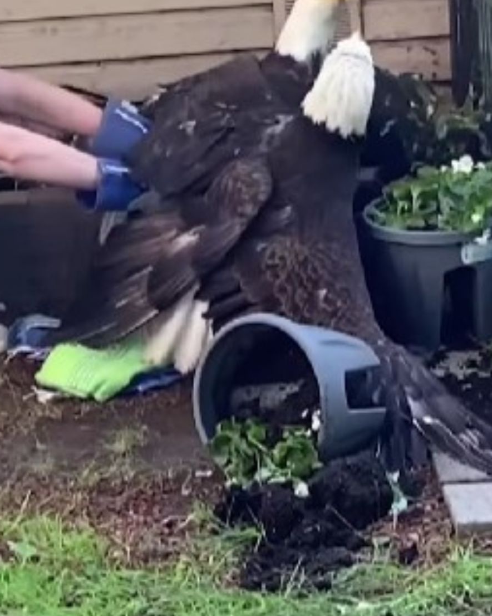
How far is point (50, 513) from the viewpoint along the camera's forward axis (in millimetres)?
4173

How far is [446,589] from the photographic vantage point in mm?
3649

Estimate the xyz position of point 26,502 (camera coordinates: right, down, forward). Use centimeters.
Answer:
(-50, 44, 424)

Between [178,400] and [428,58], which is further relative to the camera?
[428,58]

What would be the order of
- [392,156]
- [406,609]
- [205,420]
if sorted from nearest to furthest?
1. [406,609]
2. [205,420]
3. [392,156]

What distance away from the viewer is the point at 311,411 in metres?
4.32

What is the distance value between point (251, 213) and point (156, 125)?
1.77 ft

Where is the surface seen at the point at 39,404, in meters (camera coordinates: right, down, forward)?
(-0.54, 0.25, 4.87)

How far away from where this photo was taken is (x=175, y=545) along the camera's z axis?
398 cm

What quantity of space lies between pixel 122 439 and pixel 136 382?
34 cm

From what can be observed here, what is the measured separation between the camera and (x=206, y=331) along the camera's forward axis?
15.8 feet

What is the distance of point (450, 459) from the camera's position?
421 centimetres

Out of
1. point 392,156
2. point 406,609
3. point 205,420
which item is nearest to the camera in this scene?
point 406,609

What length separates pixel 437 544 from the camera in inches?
153

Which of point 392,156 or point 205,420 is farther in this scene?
point 392,156

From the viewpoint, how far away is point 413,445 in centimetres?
420

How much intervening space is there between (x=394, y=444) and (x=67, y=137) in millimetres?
1633

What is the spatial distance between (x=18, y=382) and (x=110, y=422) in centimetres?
40

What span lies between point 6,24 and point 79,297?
1196mm

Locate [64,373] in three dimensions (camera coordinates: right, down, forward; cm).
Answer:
(-48, 17, 491)

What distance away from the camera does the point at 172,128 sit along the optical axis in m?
5.00

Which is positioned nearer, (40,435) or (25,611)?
(25,611)

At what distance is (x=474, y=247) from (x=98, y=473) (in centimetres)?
119
